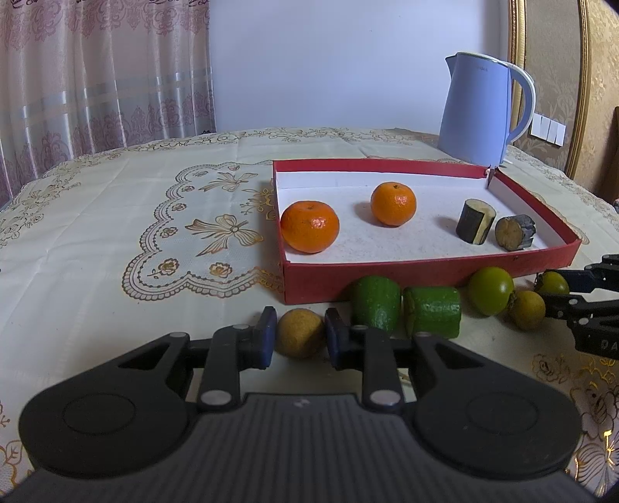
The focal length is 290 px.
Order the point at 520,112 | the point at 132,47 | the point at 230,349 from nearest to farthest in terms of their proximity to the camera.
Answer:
the point at 230,349
the point at 132,47
the point at 520,112

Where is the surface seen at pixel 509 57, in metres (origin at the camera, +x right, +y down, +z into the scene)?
(0.738, -0.668, 0.654)

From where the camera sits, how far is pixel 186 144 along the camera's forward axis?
512mm

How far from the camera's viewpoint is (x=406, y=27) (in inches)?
32.02

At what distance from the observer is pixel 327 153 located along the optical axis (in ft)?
1.510

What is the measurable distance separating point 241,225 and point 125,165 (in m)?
0.326

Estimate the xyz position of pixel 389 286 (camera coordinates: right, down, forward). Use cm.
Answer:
(5.1, 2.4, 16.0)

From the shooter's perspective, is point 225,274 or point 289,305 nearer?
point 289,305

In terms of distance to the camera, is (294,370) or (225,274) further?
(225,274)

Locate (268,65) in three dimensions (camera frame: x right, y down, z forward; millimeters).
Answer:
(-138, -752, 1037)

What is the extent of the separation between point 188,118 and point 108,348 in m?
1.229

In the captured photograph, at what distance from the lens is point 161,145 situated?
0.512m

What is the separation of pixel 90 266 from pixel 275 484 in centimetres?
24.9

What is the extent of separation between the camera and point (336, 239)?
24.4cm

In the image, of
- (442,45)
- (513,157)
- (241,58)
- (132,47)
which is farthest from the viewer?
(241,58)

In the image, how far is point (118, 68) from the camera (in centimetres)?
65.0

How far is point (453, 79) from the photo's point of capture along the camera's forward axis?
1.505ft

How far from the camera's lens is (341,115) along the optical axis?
109.9cm

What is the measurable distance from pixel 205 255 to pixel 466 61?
1.888 feet

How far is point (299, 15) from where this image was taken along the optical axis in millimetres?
884

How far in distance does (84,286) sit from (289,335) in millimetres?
176

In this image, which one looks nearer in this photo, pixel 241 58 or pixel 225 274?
pixel 225 274

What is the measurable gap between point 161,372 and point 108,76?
979 millimetres
